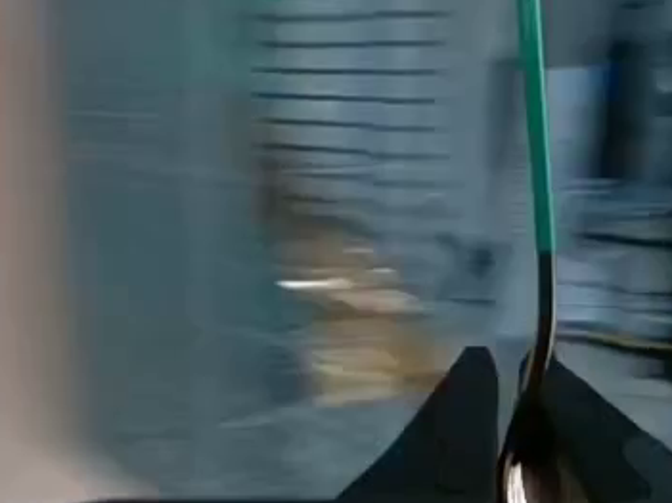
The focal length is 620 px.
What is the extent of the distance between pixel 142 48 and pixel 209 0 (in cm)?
4.8

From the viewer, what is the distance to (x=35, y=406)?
30.7 cm

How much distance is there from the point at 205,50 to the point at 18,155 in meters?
0.109

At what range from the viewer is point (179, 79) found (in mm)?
333

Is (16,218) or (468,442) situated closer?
(468,442)

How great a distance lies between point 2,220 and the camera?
0.935 ft

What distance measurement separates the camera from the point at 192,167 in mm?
347

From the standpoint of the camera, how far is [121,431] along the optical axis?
0.341 m

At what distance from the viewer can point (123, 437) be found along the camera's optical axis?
0.341 m

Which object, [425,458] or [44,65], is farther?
[44,65]

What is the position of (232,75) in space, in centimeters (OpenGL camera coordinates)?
(-5.5, 9.7, -35.7)

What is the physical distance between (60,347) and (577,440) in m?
0.289

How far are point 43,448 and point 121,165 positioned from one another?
0.456ft

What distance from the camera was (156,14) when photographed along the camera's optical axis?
31.9cm

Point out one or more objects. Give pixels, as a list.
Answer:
- spoon (540, 205)

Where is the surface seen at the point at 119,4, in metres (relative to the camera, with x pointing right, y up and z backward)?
(-0.097, 0.114, -0.305)

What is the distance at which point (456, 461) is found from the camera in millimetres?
63
